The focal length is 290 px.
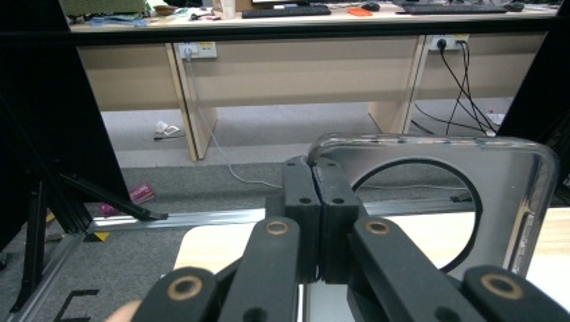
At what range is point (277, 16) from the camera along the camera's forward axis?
4.487 feet

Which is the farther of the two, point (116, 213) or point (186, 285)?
point (116, 213)

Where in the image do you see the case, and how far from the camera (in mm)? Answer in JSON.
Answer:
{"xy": [510, 195], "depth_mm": 134}

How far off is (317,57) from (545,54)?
0.898 m

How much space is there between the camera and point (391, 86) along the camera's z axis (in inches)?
61.10

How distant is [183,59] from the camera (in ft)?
4.668

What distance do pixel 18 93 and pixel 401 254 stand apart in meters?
1.271

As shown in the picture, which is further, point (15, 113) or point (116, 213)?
point (116, 213)

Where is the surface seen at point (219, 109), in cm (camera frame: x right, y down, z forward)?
(-52.2, -42.3, 236.6)

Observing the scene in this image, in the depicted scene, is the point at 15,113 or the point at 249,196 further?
the point at 249,196

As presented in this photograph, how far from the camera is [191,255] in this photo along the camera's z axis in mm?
394

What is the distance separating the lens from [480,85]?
1.518 metres

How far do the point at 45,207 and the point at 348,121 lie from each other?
70.29 inches

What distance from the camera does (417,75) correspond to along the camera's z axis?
58.68 inches

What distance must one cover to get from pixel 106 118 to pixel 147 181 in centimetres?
104.0

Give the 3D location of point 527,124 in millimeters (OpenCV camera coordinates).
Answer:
(1057, -162, 1255)

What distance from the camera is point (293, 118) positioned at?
2.185m

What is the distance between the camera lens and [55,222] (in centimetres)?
129.2
